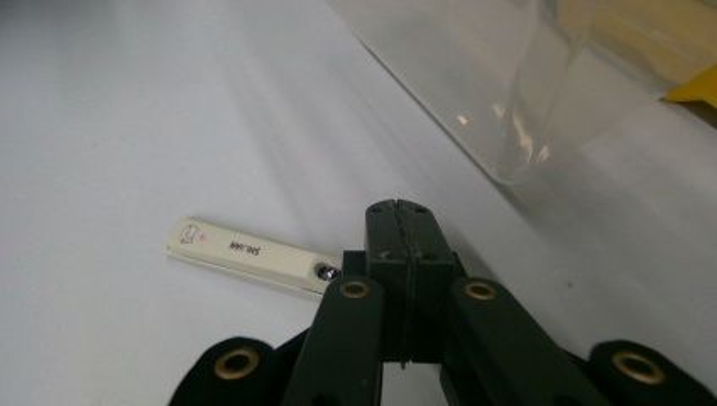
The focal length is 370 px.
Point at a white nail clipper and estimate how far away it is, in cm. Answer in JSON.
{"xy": [232, 251], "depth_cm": 11.8}
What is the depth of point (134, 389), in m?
0.111
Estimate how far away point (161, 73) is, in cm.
18.2
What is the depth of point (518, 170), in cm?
12.4
